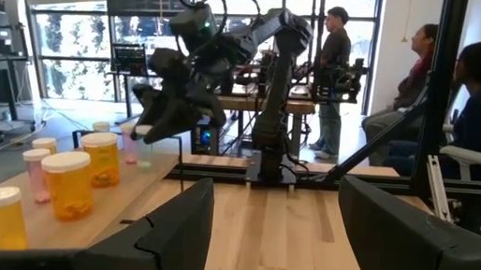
If I push the white cap at [61, 163] from its right side, will it move toward the centre or away from the centre of the photo?
away from the centre

If the gripper was sweeping leftward in the camera view to line up with the white cap at [61, 163] and stopped now, which describes its error, stopped short or overshot?
stopped short

